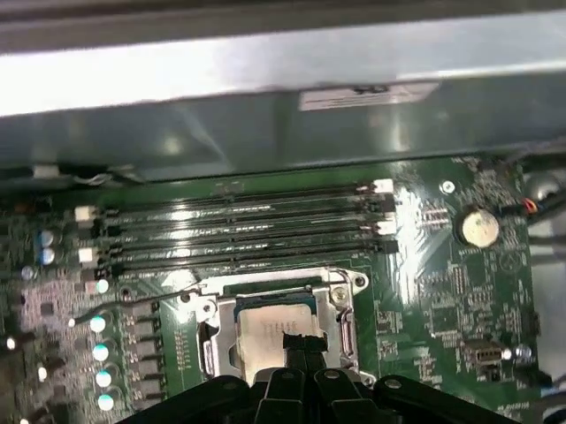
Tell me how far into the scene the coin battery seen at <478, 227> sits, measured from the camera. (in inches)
About 7.4 inches.
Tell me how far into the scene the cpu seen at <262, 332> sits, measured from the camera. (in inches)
About 7.2 inches.
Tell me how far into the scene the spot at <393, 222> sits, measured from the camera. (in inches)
About 6.9 inches.
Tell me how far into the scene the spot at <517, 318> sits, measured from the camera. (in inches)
About 7.7 inches.
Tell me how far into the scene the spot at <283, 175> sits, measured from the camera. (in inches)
About 7.5 inches.
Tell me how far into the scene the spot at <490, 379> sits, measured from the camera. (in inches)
About 7.7 inches.
